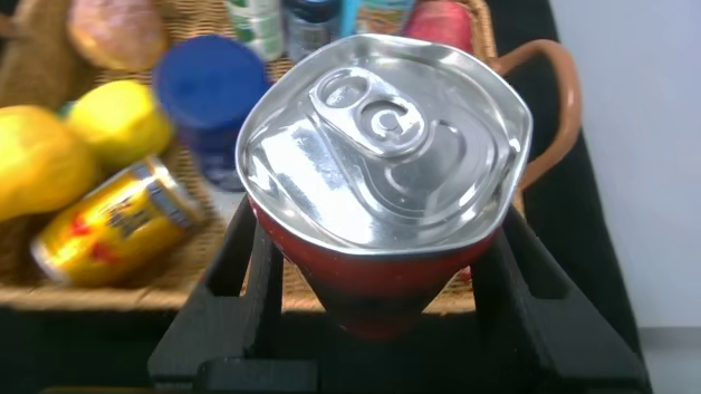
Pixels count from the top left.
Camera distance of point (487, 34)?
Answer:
13.5 in.
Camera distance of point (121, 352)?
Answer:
10.5 in.
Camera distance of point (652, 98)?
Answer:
14.6 in.
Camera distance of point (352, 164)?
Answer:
3.3 in.
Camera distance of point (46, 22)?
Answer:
11.8 in.
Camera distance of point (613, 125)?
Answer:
15.1 in.
